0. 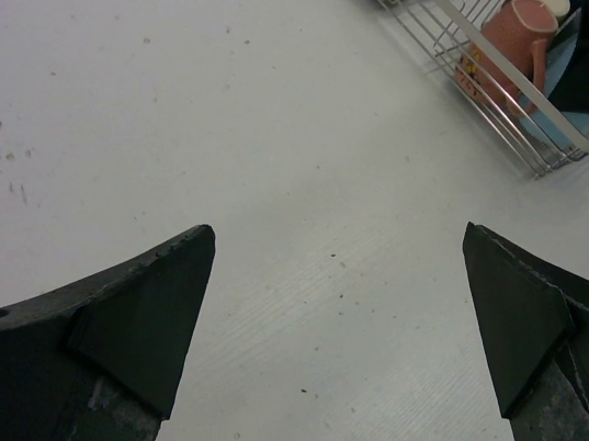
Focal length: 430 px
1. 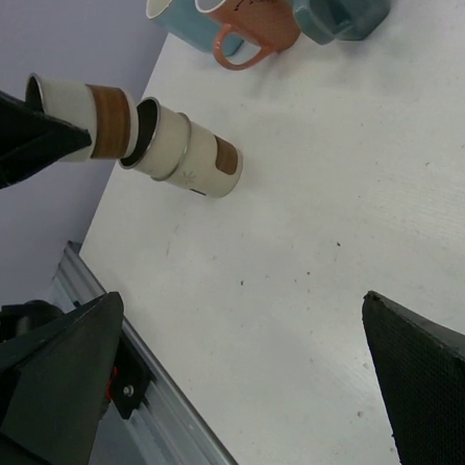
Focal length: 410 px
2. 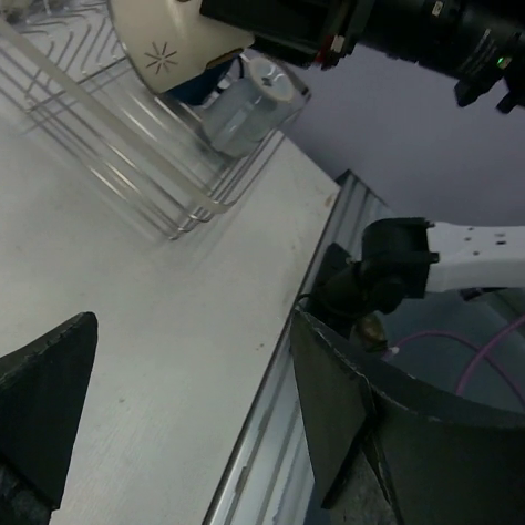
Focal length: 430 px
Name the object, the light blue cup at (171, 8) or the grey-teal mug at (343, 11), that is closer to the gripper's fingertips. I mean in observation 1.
The grey-teal mug.
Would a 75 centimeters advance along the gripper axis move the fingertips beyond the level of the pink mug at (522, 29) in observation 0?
Yes.
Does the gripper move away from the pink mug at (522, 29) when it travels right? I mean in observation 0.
No.
